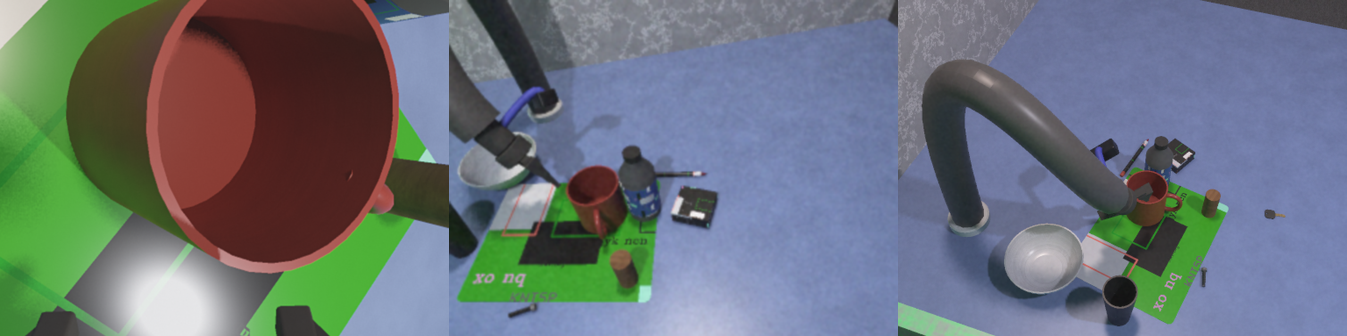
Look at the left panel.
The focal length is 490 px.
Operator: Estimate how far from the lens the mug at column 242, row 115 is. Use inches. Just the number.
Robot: 9.1
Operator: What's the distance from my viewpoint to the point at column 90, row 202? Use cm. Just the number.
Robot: 20.4
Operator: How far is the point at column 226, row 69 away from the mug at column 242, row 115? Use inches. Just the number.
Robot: 0.9
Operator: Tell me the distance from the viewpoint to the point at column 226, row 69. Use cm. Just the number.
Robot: 22.5
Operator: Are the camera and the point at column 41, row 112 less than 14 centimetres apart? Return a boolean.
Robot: False
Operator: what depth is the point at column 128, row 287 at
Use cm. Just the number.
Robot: 21.7
